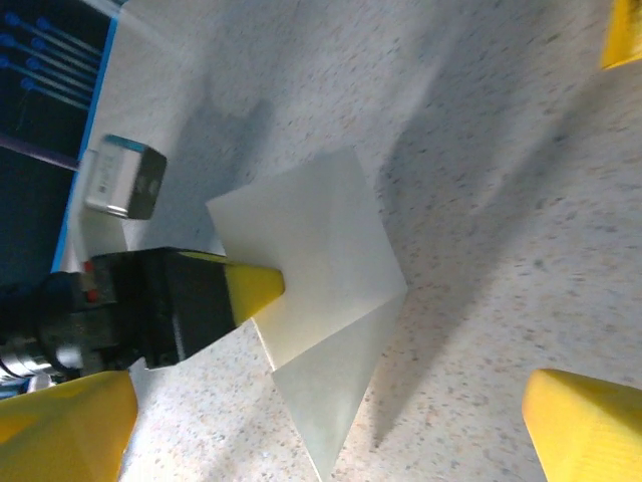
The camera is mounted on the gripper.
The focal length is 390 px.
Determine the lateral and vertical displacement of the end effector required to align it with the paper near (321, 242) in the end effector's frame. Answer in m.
0.003 meters to the left; 0.032 meters down.
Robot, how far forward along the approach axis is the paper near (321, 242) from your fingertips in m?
0.147 meters.
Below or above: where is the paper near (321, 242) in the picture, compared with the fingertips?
Above.
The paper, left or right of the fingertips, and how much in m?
0.003 meters to the left.
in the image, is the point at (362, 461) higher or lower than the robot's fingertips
Lower.
